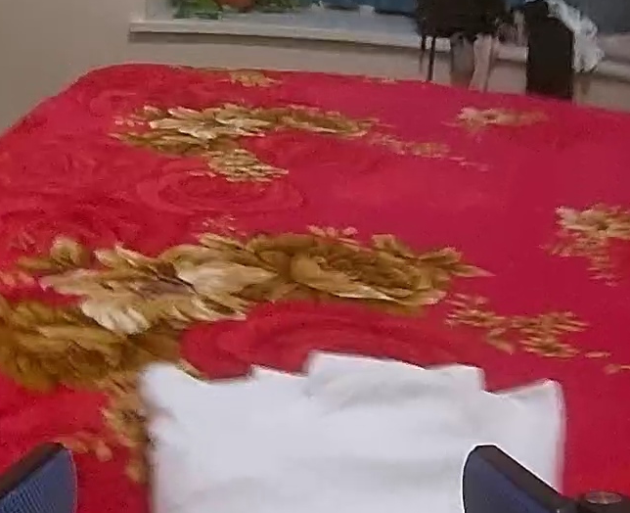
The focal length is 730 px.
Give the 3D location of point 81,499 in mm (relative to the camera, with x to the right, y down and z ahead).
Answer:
(-147, 154, 427)

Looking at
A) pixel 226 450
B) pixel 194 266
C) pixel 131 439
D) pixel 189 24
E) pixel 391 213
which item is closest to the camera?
pixel 226 450

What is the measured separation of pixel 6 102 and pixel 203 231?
160.4 centimetres

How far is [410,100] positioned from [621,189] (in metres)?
0.54

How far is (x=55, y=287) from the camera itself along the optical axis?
66.3 centimetres

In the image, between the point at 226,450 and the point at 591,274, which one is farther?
the point at 591,274

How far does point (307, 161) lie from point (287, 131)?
0.540 ft

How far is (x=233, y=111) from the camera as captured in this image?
4.369 ft

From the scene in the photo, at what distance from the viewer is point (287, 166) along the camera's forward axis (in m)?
1.06

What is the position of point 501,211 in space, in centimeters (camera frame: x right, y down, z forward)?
(25.4, -6.1, 96.9)

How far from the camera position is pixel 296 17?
2.37 metres

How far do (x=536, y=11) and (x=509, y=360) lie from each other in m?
1.89

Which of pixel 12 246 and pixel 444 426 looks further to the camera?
pixel 12 246

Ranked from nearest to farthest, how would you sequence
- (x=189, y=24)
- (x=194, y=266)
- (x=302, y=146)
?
(x=194, y=266) → (x=302, y=146) → (x=189, y=24)

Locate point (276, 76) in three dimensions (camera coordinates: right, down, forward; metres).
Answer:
(-0.087, -0.416, 1.652)

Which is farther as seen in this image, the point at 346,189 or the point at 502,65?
the point at 502,65

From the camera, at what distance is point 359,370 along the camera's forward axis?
497 mm

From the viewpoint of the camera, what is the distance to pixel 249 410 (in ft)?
1.57

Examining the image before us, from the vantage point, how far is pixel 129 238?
0.79m

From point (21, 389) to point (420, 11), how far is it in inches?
79.70

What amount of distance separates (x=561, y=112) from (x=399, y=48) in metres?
0.69

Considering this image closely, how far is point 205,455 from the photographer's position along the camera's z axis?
0.39 meters

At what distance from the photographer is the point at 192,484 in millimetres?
370
